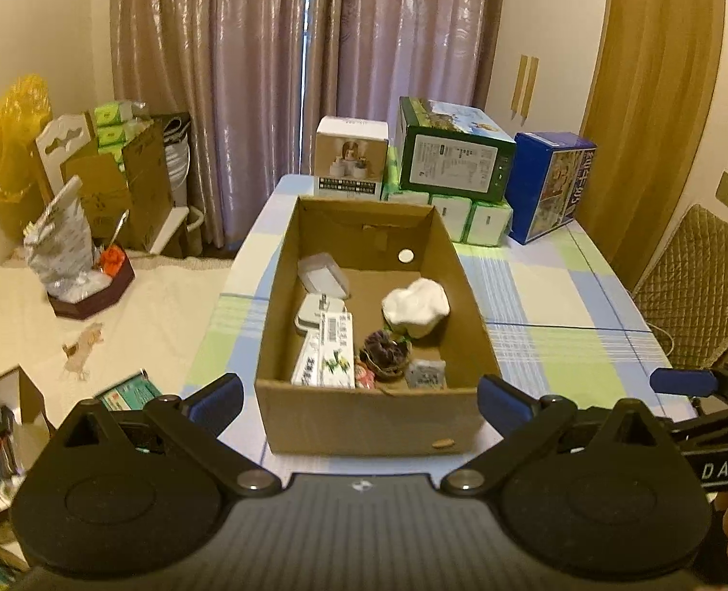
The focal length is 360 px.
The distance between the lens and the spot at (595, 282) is 65.4 cm.
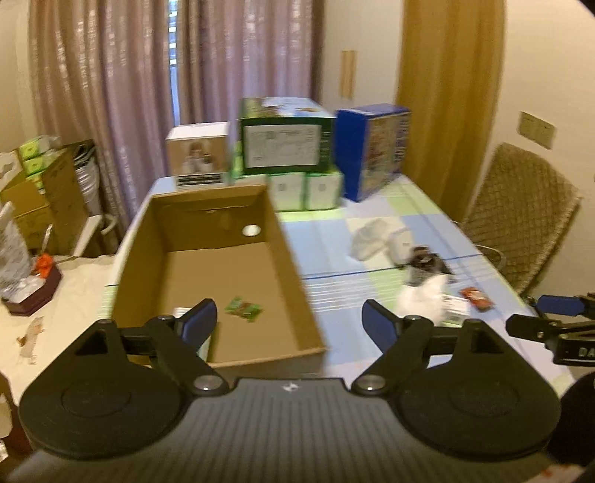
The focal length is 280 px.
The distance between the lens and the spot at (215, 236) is 52.2 cm.
